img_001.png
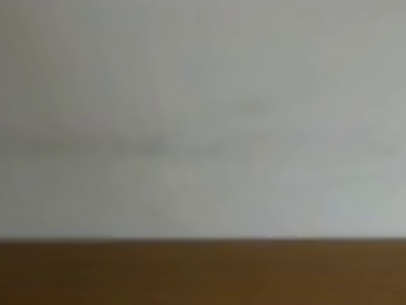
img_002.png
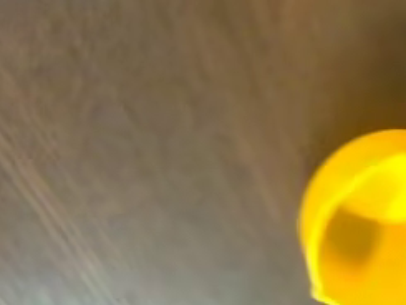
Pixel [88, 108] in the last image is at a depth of 18.2 cm.
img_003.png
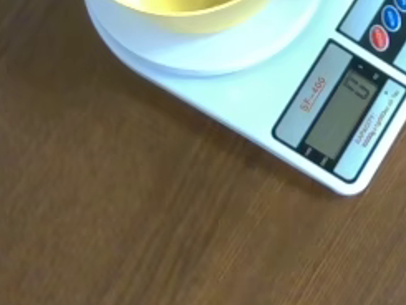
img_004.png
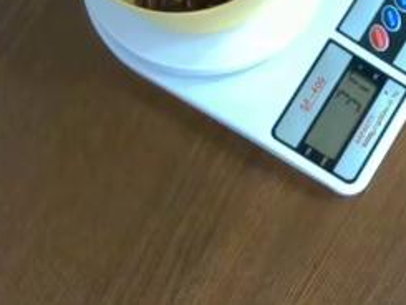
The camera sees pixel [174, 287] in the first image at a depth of 59.2 cm.
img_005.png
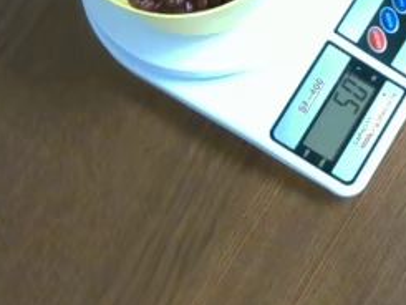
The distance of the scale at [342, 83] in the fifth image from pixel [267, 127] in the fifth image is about 5.0 cm.
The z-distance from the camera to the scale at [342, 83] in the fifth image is 30.8 cm.
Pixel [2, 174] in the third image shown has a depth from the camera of 35.9 cm.
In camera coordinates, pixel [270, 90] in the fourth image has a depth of 31.2 cm.
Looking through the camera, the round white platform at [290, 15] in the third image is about 30.7 cm away.
